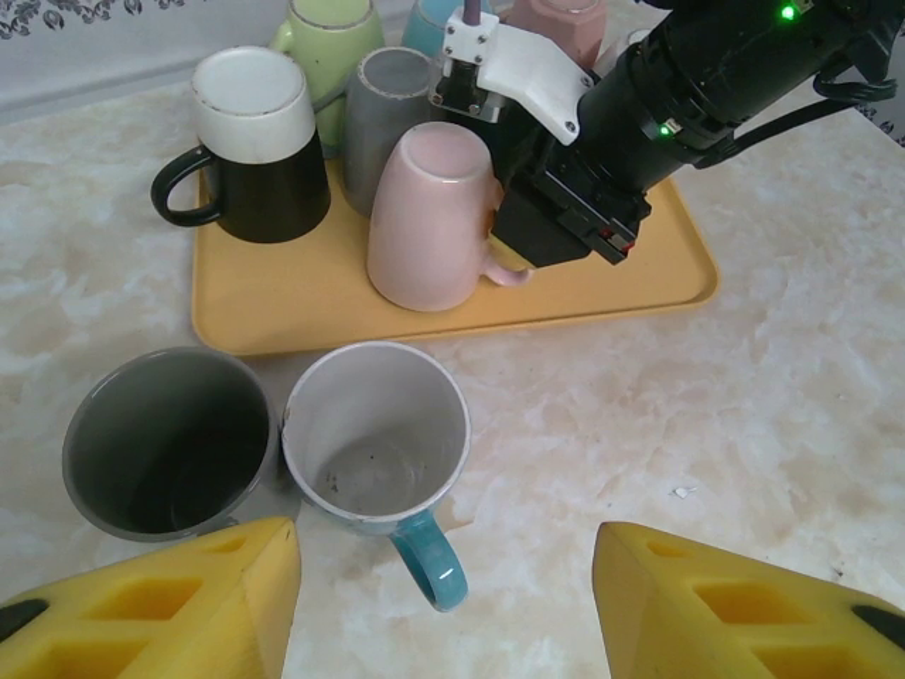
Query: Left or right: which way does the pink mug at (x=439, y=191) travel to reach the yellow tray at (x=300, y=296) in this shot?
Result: left
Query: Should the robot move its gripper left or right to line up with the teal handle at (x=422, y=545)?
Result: left
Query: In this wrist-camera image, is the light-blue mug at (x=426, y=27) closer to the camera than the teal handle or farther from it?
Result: farther
